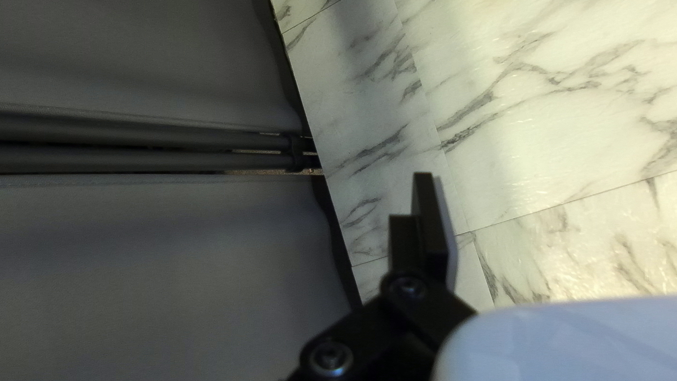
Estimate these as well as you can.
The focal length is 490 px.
1. Guess how far the spot at (x=31, y=169) is from the lens. I need it in mm. Leave out the unit.
359
2. please estimate depth for the spot at (x=263, y=73)
I need it in mm. Leave out the unit.
614
3. Is the distance from the camera to the spot at (x=118, y=311) smaller than the distance from the camera to the spot at (x=192, y=251)?
yep
4. Please report the distance between the lens and the spot at (x=164, y=66). I need it in mm. Leave out the unit.
486
